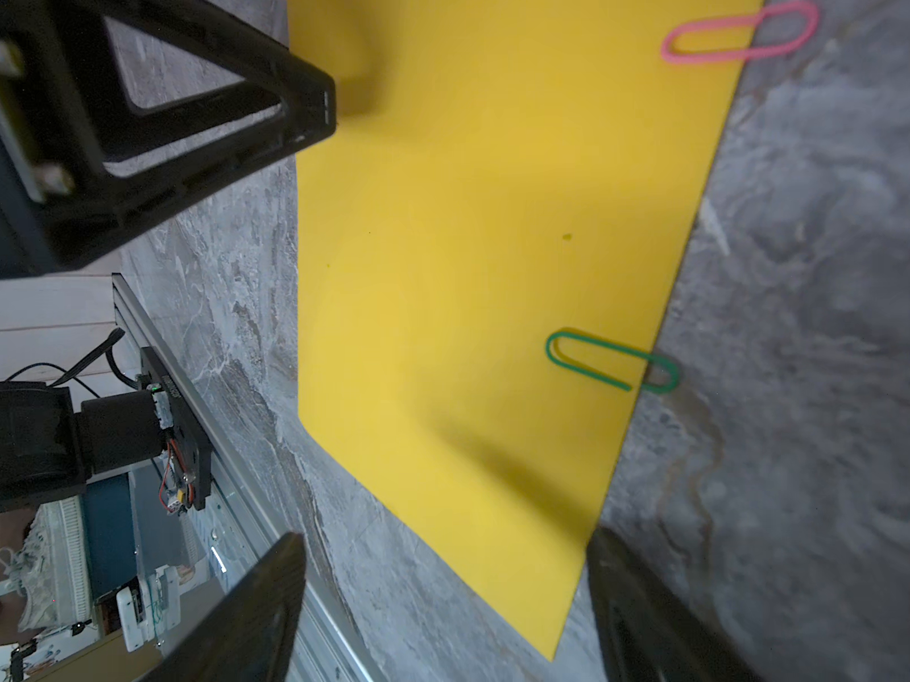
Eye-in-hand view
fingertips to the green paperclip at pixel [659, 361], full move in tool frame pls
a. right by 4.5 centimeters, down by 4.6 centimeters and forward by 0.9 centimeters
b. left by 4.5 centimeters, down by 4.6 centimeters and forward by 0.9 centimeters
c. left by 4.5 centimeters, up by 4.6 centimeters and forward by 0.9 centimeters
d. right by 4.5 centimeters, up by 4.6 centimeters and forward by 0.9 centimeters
d
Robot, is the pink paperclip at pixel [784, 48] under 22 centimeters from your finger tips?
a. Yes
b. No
a
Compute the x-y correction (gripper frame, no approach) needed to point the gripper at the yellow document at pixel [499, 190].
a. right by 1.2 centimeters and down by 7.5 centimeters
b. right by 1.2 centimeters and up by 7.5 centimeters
b
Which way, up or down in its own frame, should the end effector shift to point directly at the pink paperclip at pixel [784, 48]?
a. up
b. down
a
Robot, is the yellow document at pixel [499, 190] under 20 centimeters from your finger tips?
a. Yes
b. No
a
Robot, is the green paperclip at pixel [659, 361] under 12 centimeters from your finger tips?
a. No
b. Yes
b
